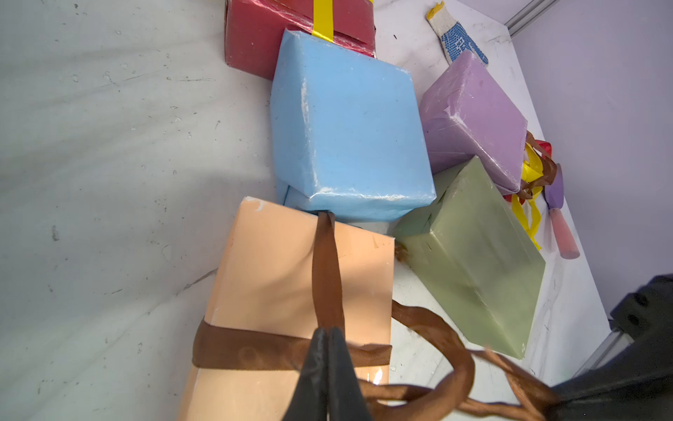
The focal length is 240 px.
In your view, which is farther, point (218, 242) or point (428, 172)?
point (428, 172)

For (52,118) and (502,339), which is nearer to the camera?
(52,118)

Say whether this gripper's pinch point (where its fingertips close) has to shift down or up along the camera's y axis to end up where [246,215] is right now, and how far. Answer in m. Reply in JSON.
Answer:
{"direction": "up", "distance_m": 0.045}

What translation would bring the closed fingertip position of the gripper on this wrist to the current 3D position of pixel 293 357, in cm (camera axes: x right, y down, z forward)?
(-2.3, 3.5, 4.9)

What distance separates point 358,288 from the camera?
176 millimetres

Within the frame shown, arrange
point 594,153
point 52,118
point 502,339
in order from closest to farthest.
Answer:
point 52,118 → point 502,339 → point 594,153

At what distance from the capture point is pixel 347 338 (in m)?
0.164

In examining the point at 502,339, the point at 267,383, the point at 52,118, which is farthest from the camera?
the point at 502,339

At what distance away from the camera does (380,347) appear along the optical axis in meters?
0.171

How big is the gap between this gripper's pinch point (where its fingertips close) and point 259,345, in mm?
66

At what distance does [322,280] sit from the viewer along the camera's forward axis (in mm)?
160

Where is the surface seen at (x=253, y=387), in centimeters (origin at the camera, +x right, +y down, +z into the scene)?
(-4.4, 9.5, 13.4)

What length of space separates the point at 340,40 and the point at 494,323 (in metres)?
0.301

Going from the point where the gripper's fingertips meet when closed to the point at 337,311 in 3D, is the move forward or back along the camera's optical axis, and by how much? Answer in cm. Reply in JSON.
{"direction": "forward", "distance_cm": 5.7}

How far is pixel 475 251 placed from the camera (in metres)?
0.247

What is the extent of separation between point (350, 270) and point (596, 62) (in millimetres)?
766

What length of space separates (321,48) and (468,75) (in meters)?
0.208

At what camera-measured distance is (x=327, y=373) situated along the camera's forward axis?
0.072 m

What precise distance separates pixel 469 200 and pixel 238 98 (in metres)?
0.263

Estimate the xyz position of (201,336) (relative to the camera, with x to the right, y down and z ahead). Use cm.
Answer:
(-7.3, 6.7, 13.2)

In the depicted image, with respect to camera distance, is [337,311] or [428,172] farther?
[428,172]

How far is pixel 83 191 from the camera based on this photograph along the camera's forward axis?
16.8cm

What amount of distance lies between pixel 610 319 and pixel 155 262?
87.1 centimetres

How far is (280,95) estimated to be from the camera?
0.672 feet

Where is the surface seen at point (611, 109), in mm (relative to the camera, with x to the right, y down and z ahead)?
(614, -200, 516)

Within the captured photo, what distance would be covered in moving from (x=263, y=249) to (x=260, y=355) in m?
0.057

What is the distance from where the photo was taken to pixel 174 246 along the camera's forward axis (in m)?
0.185
